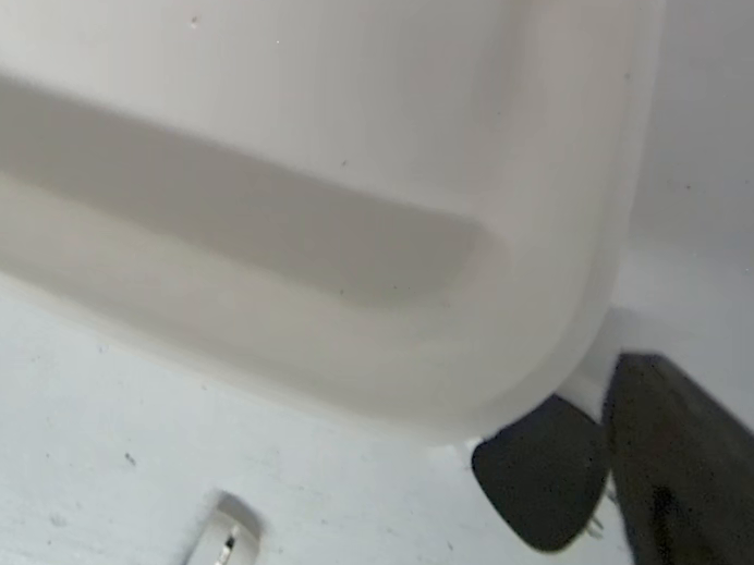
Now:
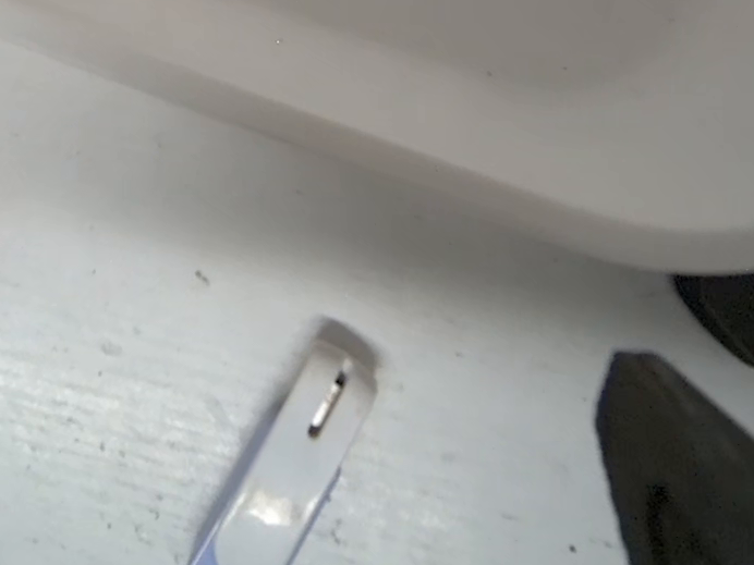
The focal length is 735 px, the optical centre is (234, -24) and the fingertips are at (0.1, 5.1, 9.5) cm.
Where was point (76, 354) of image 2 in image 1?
[31, 526]
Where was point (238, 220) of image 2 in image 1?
[158, 414]
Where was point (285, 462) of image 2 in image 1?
out of view
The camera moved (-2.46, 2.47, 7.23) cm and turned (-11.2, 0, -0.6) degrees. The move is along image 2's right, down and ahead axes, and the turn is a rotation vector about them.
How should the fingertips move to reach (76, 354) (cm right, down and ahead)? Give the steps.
Same point in image 1: (31, 526)
Lens distortion: small, but non-square pixels can throw off triangulation
Depth by eye ≈ 16.7 cm
Right of the camera ≈ -3.6 cm
Down from the camera ≈ 8.0 cm
Offset = (right, down, depth) - fingertips = (-3.6, 8.0, 16.7) - (0.1, 5.1, 9.5) = (-3.7, 2.9, 7.2) cm
Is that point where the fingertips would close? no
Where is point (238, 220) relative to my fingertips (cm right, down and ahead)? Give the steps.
Same point in image 1: (158, 414)
Lens distortion: small
Without the rotation = (158, 414) rotated by (11.2, 0, 0.6) degrees = (161, 237)
Disparity in x = 161 - 238 = -77 px
Pixels from centre = 161 - 234 = -73 px
Depth = (focal length · move right - pixels from centre · move ahead) / disparity = (735 · (-2.46) - (-73) · 7.23) / (-77) = (-1808.1 - (-527.79)) / (-77) = -1280.31 / (-77) = 16.6 cm
Right of the camera ≈ 0.1 cm
Down from the camera ≈ 5.1 cm
Offset = (right, down, depth) - fingertips = (0.1, 5.1, 16.6) - (0.1, 5.1, 9.5) = (0.0, 0.0, 7.1) cm
Is that point where the fingertips would close? no
